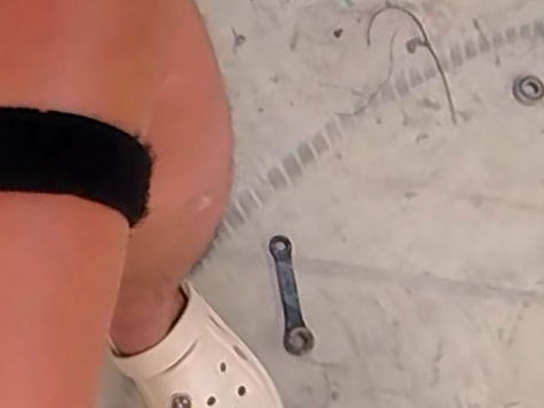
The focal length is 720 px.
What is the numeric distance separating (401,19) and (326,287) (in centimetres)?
33.6

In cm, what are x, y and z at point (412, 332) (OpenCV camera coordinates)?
(14.0, 13.2, 79.3)

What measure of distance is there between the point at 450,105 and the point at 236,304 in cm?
33.7

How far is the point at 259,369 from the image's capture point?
0.726 meters

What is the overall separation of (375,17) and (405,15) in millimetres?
35

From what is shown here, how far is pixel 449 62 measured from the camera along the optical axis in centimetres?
88.6

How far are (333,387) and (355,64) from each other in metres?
0.366

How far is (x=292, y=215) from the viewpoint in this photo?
806 millimetres

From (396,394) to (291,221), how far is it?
0.205 metres

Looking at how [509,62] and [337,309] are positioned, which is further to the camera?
[509,62]

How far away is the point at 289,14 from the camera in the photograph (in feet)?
2.844

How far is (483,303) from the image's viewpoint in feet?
2.687

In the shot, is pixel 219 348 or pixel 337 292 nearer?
pixel 219 348

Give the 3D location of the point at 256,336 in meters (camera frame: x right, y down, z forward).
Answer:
(-0.020, 0.139, 0.772)

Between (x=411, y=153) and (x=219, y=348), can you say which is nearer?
(x=219, y=348)

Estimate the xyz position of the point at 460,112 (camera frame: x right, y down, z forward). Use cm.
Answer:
(20.7, -10.5, 87.3)

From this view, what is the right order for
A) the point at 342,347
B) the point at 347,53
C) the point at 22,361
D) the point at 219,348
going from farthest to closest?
the point at 347,53
the point at 342,347
the point at 219,348
the point at 22,361

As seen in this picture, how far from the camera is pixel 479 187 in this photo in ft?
2.789

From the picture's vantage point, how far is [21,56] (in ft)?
0.553

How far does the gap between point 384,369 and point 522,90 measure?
35.9 centimetres

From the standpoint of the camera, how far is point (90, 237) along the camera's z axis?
0.186m

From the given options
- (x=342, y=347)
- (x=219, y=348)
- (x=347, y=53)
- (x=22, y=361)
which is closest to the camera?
(x=22, y=361)

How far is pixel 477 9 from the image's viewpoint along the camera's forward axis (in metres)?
0.889
